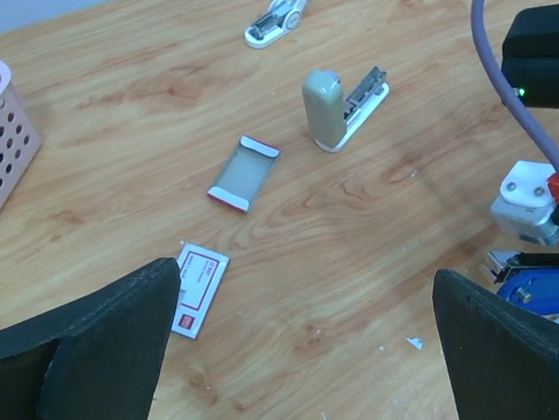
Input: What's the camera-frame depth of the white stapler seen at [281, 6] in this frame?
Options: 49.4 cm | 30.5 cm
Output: 49.4 cm
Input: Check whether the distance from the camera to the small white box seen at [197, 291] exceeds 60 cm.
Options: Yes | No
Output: No
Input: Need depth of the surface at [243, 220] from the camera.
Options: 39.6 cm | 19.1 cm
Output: 39.6 cm
